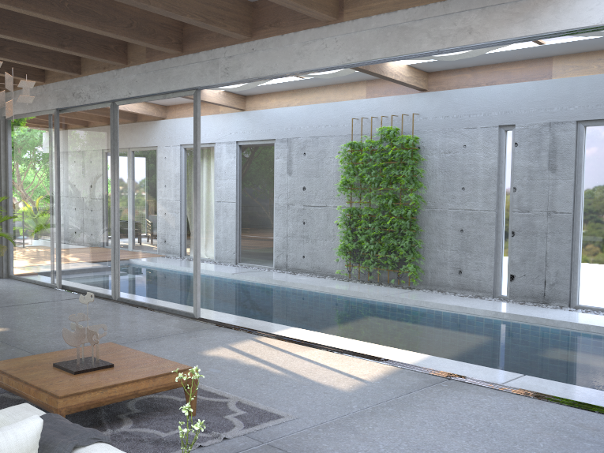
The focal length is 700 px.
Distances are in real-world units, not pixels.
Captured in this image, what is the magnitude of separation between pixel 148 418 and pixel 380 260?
709cm

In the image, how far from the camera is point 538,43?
911 cm

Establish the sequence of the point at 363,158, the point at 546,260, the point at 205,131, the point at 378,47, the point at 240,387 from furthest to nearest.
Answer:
the point at 205,131, the point at 363,158, the point at 546,260, the point at 378,47, the point at 240,387

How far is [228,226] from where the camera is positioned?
14218 mm

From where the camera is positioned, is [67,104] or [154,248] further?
[67,104]

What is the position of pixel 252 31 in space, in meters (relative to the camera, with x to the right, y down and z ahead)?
(-0.52, -2.04, 7.32)

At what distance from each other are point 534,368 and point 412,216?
4.70 m

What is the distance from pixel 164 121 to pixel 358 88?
433cm

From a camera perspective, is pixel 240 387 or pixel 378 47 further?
pixel 378 47

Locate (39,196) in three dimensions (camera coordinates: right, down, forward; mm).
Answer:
(-4135, -480, 10887)

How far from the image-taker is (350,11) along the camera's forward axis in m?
6.42

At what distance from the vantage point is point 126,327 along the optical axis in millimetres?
7814

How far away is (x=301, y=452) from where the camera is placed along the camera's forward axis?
4.19 m

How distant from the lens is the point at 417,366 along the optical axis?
6.26 metres

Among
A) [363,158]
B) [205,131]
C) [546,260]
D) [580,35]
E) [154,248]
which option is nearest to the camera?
[580,35]

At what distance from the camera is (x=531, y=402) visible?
209 inches

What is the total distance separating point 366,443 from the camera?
438 centimetres

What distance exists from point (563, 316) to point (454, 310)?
1.39 meters

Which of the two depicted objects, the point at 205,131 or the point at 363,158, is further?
the point at 205,131

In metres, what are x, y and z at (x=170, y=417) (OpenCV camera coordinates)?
(-0.89, 1.30, 4.71)

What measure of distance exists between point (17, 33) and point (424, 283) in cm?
680

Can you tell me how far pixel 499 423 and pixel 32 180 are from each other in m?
8.66

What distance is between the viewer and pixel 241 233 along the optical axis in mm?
14056
